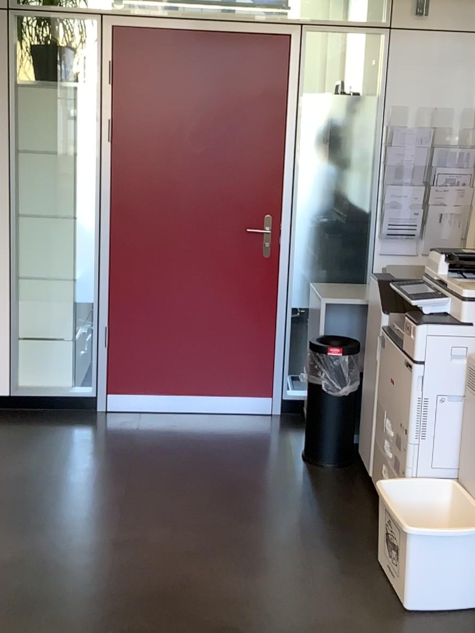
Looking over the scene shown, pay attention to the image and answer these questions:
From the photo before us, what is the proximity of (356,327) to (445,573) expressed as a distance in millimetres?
1683

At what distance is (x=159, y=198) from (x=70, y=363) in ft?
3.52

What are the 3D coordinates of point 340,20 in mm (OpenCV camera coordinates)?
(545, -1559, 4459)

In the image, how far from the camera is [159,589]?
3.10 metres

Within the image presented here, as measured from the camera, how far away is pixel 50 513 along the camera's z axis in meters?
3.64

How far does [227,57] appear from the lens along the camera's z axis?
14.7ft

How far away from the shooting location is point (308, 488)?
3.99 meters

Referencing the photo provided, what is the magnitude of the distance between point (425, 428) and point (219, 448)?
1.31 meters

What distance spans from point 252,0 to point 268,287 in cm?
153

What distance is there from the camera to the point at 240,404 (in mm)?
4962

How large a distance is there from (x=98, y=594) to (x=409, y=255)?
2.43 m

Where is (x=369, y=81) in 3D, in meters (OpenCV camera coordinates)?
(0.71, -1.26, 4.55)

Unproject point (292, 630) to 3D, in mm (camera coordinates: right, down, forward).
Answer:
(179, 1017, 2888)

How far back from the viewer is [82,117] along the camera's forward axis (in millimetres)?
4625

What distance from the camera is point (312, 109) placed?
15.2ft

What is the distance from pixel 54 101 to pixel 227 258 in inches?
49.9

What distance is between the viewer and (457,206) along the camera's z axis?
464 cm

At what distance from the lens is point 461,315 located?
3263 mm
